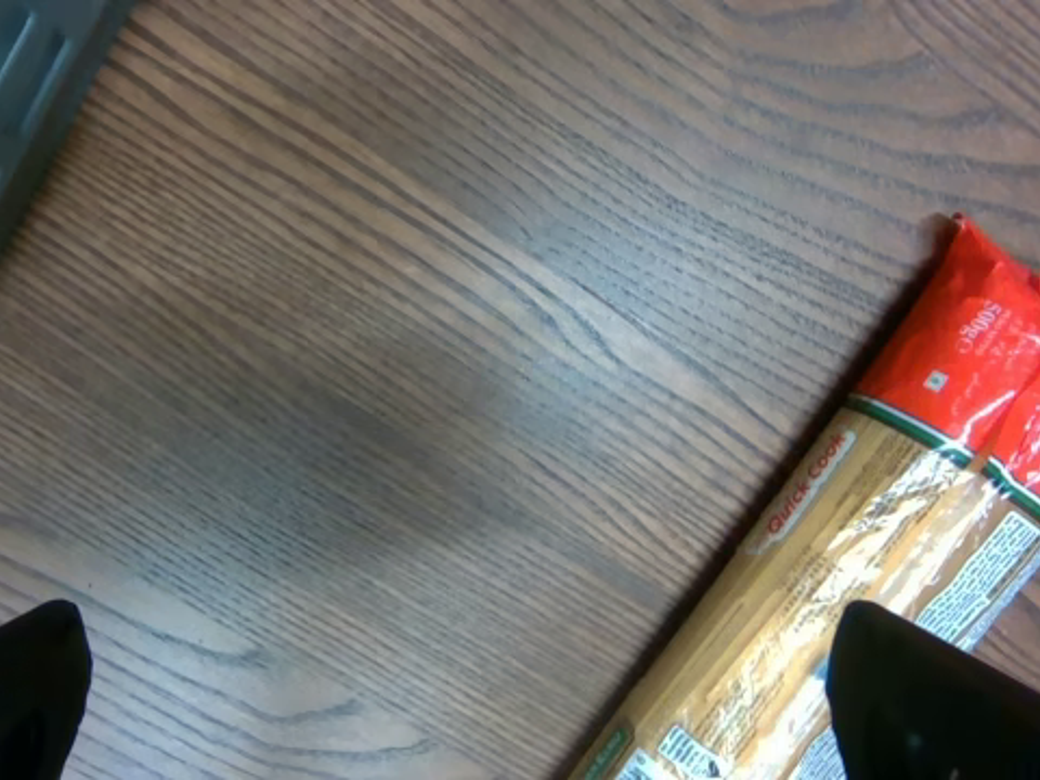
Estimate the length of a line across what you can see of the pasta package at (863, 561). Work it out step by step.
Actual size ≈ 8.0 cm
Endpoints: (775, 500), (977, 641)
Size in the image = sqrt((977 - 775)^2 + (641 - 500)^2) = 246 px
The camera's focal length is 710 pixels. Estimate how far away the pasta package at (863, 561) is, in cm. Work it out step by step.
Distance from the camera = focal length * actual size / size in the image = 710 * 8.0 / 246 = 23.1 cm
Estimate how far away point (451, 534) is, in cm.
24.0
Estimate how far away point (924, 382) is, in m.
0.219
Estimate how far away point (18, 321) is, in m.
0.222
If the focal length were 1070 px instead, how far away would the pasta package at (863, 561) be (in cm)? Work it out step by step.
Distance from the camera = focal length * actual size / size in the image = 1070 * 8.0 / 246 = 34.8 cm
